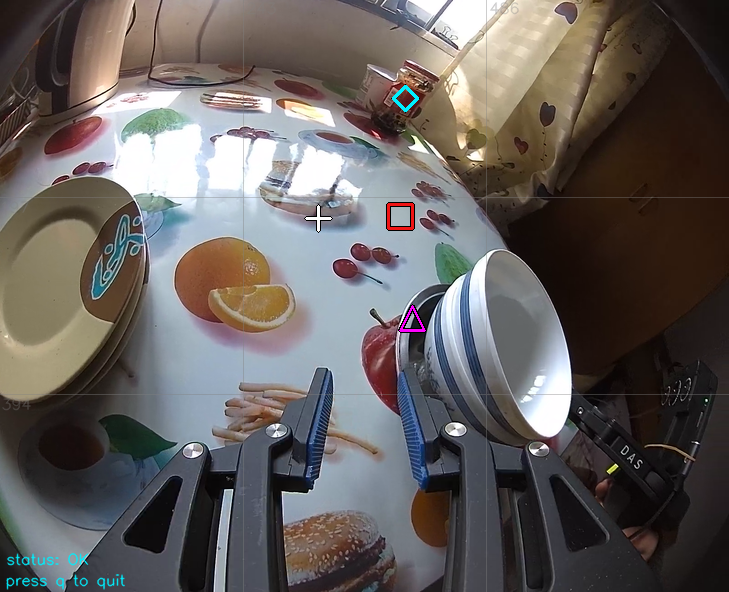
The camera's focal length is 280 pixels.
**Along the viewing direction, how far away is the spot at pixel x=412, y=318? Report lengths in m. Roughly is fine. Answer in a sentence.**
The z-distance from the camera to the spot at pixel x=412, y=318 is 0.16 meters.

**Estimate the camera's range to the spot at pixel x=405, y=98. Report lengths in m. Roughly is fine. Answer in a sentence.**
The photo places the spot at pixel x=405, y=98 at a depth of 0.36 meters.

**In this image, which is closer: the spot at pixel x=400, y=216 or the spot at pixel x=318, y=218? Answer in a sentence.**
The spot at pixel x=400, y=216 and the spot at pixel x=318, y=218 differ in depth, and the closer of them is the spot at pixel x=318, y=218.

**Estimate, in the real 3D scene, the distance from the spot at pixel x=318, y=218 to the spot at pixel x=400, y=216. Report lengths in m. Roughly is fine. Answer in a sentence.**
Measured in 3D, the distance from the spot at pixel x=318, y=218 to the spot at pixel x=400, y=216 is 0.10 meters.

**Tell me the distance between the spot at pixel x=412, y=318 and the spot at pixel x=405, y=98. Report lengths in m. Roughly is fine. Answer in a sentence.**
The straight-line distance between the spot at pixel x=412, y=318 and the spot at pixel x=405, y=98 is 0.39 meters.

